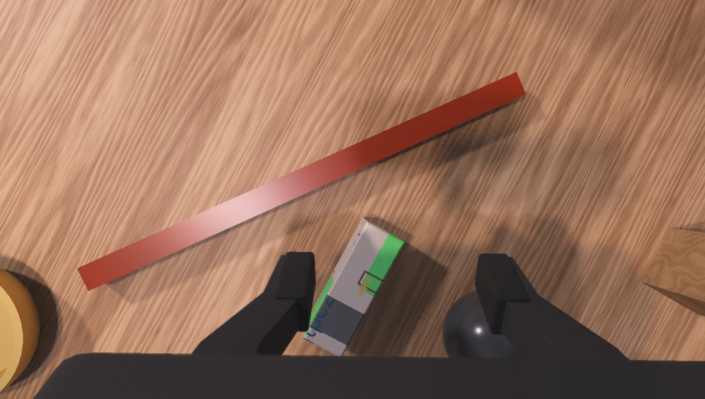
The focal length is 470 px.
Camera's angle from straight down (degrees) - 4 degrees
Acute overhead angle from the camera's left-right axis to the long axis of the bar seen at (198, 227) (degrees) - 24 degrees
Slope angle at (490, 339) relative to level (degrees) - 23 degrees
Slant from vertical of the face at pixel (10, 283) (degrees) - 7 degrees
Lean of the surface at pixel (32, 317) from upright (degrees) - 9 degrees
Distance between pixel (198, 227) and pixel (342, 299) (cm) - 7.3 cm
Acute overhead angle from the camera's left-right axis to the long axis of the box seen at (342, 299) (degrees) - 61 degrees
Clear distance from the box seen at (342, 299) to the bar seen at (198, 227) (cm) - 2.2 cm
